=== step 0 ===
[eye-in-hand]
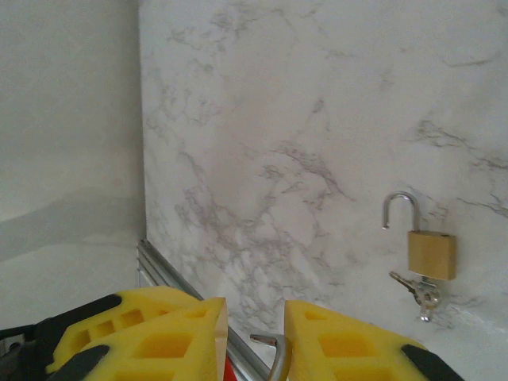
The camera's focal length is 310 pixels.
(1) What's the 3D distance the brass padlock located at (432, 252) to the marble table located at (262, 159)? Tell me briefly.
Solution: 0.177 m or so.
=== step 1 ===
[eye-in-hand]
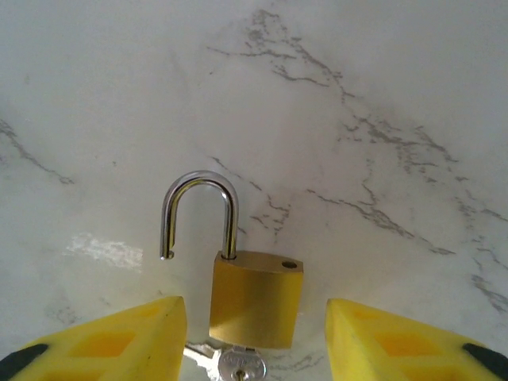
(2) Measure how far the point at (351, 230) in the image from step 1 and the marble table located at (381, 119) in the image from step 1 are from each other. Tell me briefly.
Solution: About 0.032 m apart.
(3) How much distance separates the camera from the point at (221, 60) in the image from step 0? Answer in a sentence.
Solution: It's roughly 0.352 m from the lens.
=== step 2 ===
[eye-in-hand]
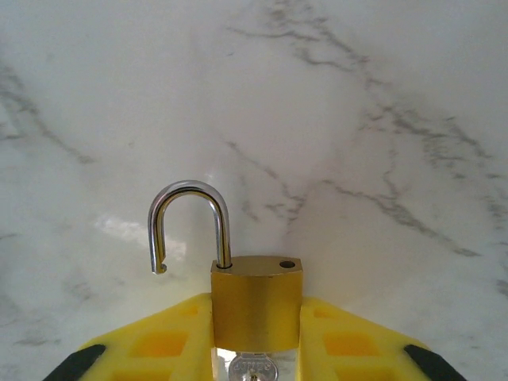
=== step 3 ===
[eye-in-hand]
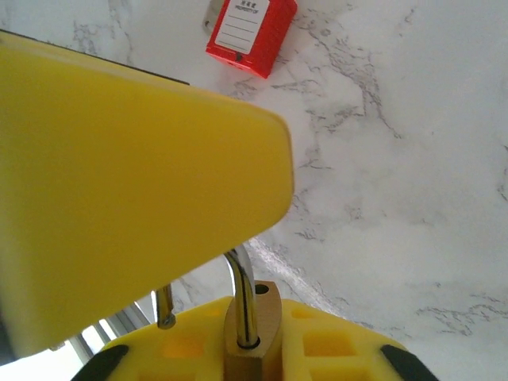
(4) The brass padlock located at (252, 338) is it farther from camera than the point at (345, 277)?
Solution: no
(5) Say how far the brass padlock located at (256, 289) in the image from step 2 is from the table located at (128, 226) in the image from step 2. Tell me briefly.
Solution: Somewhere around 0.044 m.
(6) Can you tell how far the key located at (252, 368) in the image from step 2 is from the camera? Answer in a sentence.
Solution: I'd say 0.093 m.
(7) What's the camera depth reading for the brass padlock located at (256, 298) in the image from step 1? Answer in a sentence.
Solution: It's 0.083 m away.
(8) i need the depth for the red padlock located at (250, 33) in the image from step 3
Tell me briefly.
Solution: About 0.174 m from the camera.
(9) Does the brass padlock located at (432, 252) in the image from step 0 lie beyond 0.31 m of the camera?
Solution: no
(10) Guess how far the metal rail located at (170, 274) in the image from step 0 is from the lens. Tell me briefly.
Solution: About 0.571 m from the camera.
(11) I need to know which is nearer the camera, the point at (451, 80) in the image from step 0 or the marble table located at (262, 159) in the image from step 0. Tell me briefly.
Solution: Closer: the point at (451, 80) in the image from step 0
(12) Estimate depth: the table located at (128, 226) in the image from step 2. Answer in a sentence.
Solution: It's 0.094 m away.
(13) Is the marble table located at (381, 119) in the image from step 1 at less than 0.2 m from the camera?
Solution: yes
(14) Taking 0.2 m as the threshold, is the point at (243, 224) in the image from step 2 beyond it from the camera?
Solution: no
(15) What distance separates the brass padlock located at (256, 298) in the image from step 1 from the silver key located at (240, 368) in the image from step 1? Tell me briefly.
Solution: Approximately 0.033 m.
